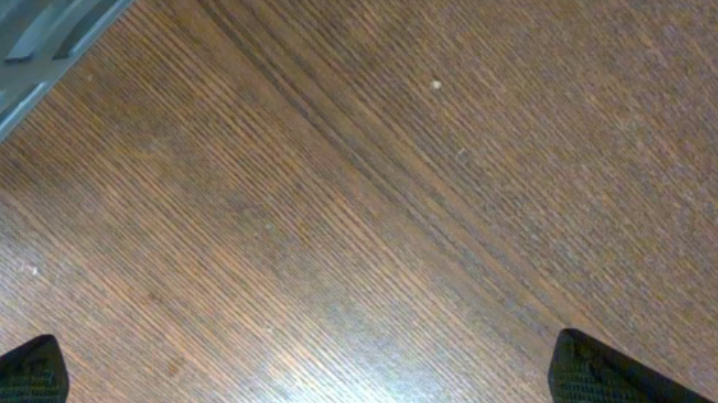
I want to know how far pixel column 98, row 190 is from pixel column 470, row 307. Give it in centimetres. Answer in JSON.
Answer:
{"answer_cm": 15.7}
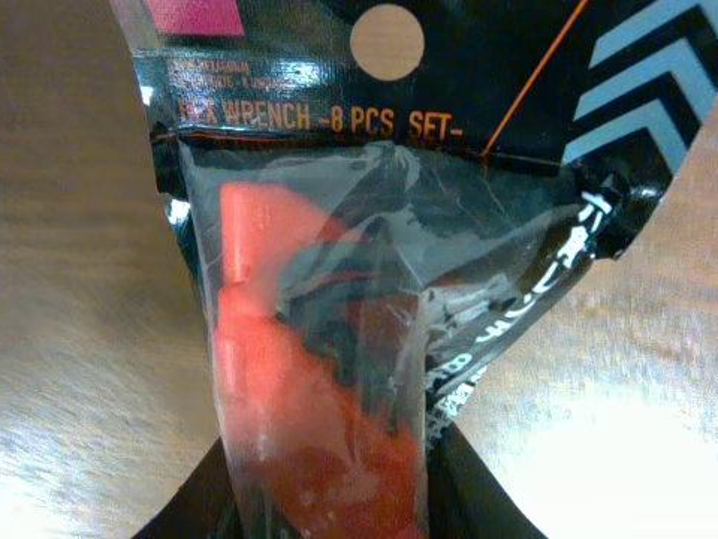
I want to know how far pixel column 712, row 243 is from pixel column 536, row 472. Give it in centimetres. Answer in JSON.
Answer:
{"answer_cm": 8.6}
